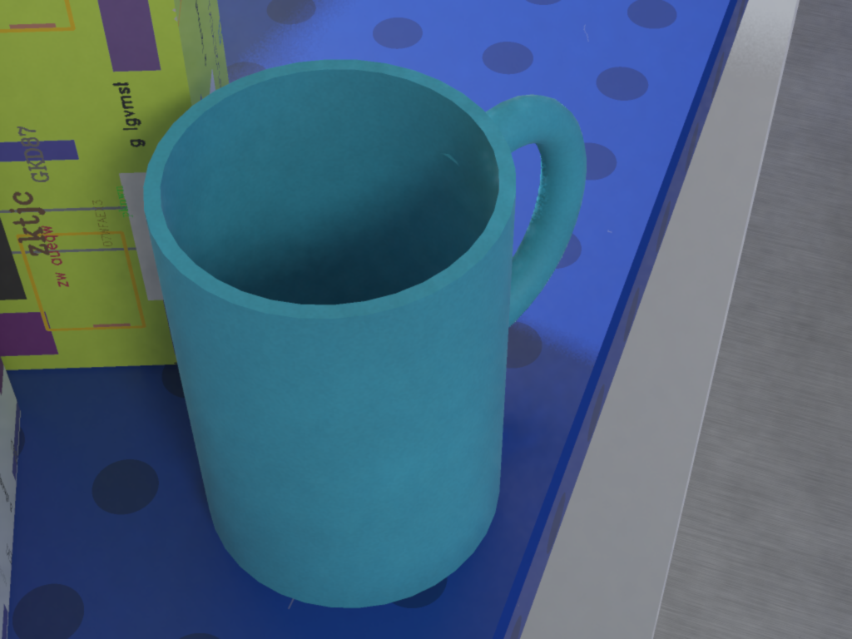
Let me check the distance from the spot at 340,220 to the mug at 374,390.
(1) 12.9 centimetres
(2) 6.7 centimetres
2
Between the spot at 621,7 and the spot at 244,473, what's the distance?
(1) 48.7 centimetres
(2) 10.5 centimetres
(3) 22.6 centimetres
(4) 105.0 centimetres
3
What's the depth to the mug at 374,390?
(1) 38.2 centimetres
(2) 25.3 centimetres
2
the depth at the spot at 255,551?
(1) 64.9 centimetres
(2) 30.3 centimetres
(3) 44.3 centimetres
2
